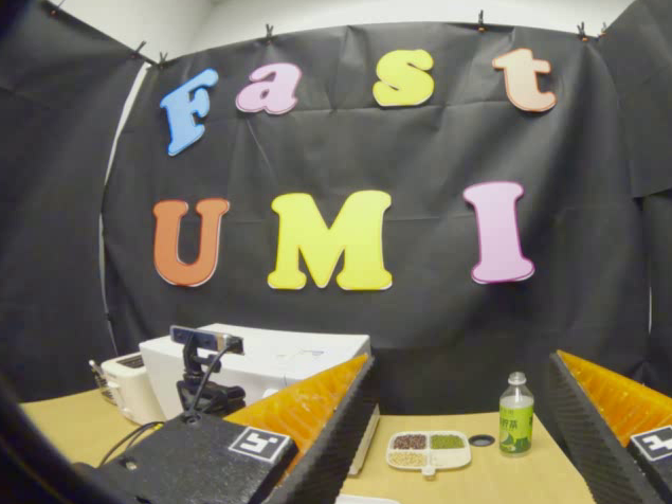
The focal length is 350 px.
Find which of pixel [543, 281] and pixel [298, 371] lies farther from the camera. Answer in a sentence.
Measured from the camera, the farther of pixel [543, 281] and pixel [298, 371] is pixel [543, 281].

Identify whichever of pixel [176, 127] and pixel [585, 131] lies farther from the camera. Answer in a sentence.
Between pixel [176, 127] and pixel [585, 131], the object deeper in the scene is pixel [176, 127].

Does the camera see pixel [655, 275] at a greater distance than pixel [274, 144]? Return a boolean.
False

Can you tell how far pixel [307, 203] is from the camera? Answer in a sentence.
From the viewpoint of this photo, pixel [307, 203] is 92.9 cm away.

